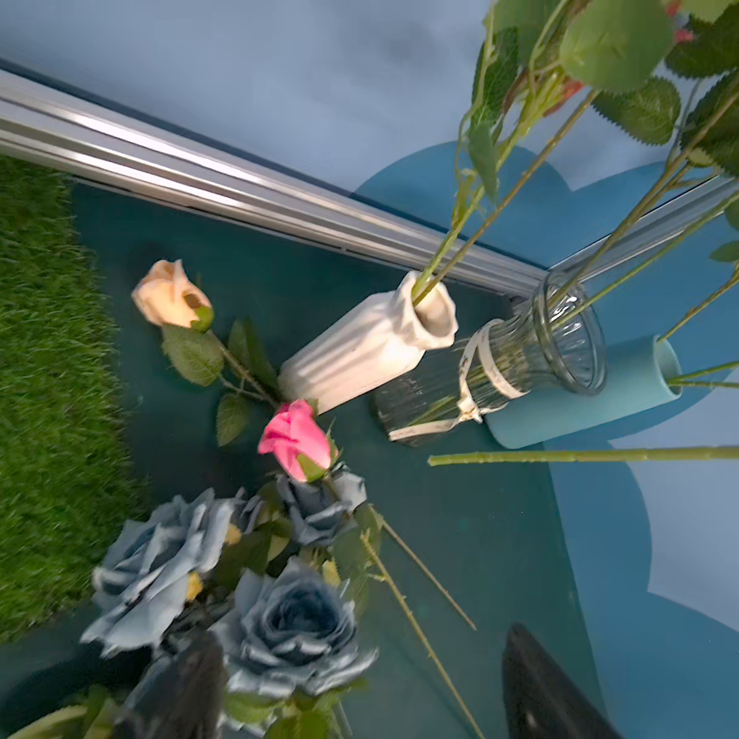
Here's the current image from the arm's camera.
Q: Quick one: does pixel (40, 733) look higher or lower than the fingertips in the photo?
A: Lower.
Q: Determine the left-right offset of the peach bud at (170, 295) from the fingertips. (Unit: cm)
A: Left by 14.2 cm.
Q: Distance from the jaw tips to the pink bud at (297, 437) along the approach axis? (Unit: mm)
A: About 185 mm.
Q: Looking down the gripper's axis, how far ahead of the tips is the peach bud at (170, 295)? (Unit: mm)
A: About 243 mm.
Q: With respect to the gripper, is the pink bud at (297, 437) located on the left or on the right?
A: Left.
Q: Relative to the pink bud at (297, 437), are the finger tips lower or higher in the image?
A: Lower.
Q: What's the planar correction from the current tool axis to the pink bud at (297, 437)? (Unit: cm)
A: Left by 4.6 cm, down by 6.6 cm.
